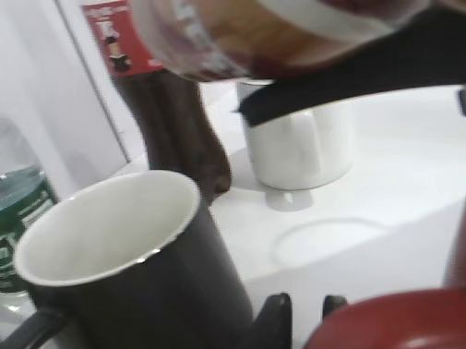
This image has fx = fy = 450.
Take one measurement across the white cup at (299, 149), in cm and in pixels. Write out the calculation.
Actual span ≈ 8.2 cm
Endpoints: (251, 160), (353, 139)
Span in the image = √((353 - 251)² + (160 - 139)²) = 104 px
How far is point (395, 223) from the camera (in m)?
0.296
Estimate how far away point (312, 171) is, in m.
0.337
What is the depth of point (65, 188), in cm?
39.6
